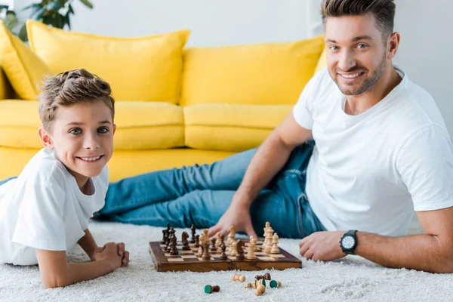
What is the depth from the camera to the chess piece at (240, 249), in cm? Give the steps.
Edge pixels: (240, 239), (240, 259)
Physical span across the line of sight ~ 6.3 cm
Span in pixels = 259 - 239 = 20 px
Focal length ~ 510 px
Depth = focal length * physical span / span in pixels = 510 * 6.3 / 20 = 160.7 cm
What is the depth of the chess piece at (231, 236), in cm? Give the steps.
Edge pixels: (232, 226), (228, 245)
Physical span across the line of sight ~ 7.0 cm
Span in pixels = sqrt((232 - 228)**2 + (245 - 226)**2) = 19 px
Depth = focal length * physical span / span in pixels = 510 * 7.0 / 19 = 187.9 cm
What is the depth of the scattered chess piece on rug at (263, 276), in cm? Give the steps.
Edge pixels: (254, 278), (270, 275)
Physical span across the line of sight ~ 4.5 cm
Span in pixels = sqrt((270 - 254)**2 + (278 - 275)**2) = 16 px
Depth = focal length * physical span / span in pixels = 510 * 4.5 / 16 = 143.4 cm
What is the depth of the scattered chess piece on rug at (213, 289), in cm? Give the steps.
Edge pixels: (204, 289), (220, 289)
Physical span across the line of sight ~ 4.2 cm
Span in pixels = 220 - 204 = 16 px
Depth = focal length * physical span / span in pixels = 510 * 4.2 / 16 = 133.9 cm
